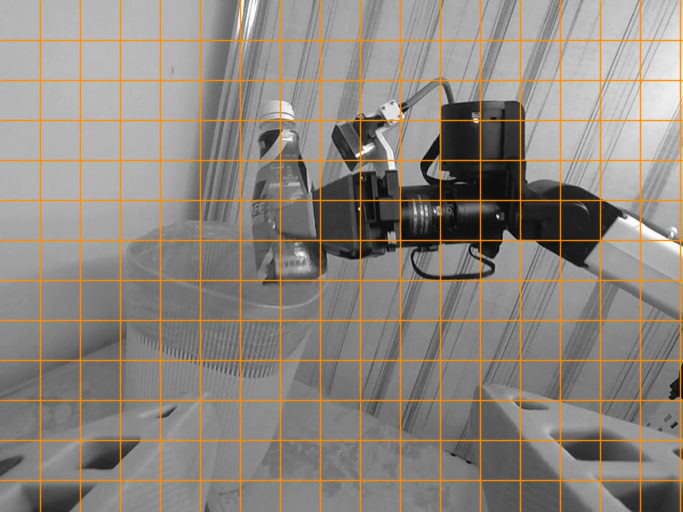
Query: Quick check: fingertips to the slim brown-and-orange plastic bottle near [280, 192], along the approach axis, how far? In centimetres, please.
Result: approx. 27.1 cm
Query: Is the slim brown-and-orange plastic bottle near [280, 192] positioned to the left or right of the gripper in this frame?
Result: left
